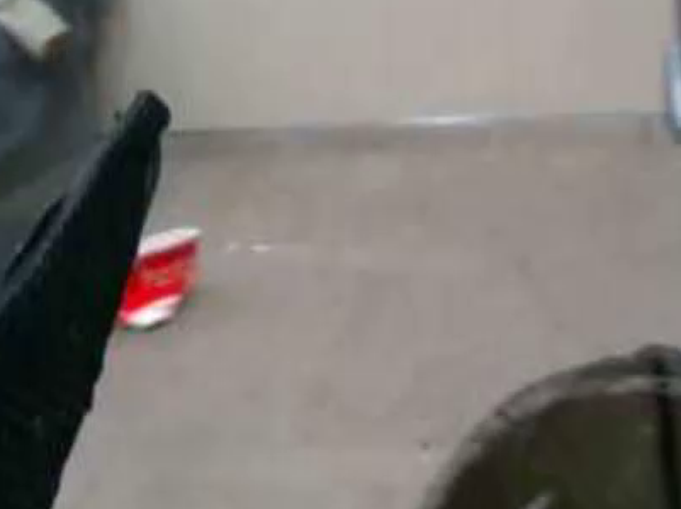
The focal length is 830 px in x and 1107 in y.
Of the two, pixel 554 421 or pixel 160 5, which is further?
pixel 160 5

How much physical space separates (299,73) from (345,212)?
0.375 meters

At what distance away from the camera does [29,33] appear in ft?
4.855

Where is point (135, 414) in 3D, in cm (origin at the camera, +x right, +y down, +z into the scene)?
(-23.5, 13.8, 102.4)

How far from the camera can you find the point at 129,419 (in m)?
1.019

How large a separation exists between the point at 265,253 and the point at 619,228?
1.762 ft

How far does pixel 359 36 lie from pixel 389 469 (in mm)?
866

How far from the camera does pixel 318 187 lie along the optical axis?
145.1 cm

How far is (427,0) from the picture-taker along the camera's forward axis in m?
1.543

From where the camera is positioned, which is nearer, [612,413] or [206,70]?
[612,413]

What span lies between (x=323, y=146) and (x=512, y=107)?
1.207ft

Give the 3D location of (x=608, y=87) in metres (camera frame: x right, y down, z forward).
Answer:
(0.509, -0.237, 1.505)

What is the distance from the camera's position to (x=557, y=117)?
5.072 feet

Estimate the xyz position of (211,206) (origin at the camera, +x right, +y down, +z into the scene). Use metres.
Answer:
(-0.215, -0.066, 1.461)

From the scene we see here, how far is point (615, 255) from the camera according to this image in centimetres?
113.8

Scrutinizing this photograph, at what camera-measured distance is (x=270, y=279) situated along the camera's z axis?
1.232 metres

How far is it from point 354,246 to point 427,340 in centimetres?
24.8

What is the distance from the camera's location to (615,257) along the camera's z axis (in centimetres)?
113.8

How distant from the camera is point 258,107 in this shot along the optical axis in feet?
5.586

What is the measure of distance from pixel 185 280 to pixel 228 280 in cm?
6.9

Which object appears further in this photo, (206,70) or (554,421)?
(206,70)
